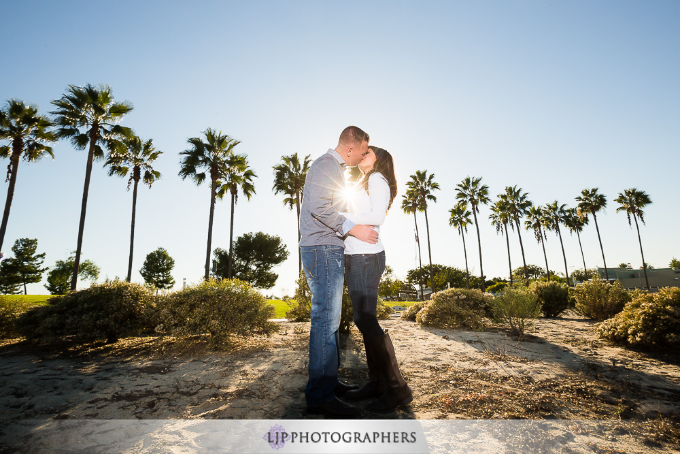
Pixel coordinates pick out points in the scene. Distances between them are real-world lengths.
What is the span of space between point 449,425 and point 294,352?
338 centimetres

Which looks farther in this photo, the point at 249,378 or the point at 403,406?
the point at 249,378

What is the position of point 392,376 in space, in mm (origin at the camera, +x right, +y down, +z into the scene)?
(471, 1347, 2562)

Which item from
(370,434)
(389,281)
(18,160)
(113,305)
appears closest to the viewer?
(370,434)

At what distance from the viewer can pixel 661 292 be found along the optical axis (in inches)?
208

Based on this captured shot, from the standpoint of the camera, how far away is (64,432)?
6.89ft

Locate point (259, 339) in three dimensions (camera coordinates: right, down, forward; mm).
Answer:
(-1834, 2569, 6445)

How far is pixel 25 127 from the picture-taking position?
14.9 meters

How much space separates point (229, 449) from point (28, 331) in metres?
7.33

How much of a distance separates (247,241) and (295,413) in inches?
1566

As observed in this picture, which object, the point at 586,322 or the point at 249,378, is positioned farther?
the point at 586,322

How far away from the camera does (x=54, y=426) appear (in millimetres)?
2199

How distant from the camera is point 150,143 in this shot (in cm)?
2161

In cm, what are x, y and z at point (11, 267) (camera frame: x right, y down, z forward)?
(-5470, 679, 4712)

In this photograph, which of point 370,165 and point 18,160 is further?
point 18,160

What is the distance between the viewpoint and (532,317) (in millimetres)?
7023

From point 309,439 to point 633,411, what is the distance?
2786 mm

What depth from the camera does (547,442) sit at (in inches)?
75.4

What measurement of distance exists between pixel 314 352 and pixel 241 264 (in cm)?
4033

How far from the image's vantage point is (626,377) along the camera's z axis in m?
3.48

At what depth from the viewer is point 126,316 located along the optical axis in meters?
6.26

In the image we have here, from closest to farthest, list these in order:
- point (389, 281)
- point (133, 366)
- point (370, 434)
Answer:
point (370, 434) < point (133, 366) < point (389, 281)

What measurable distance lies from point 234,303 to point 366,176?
4266 mm
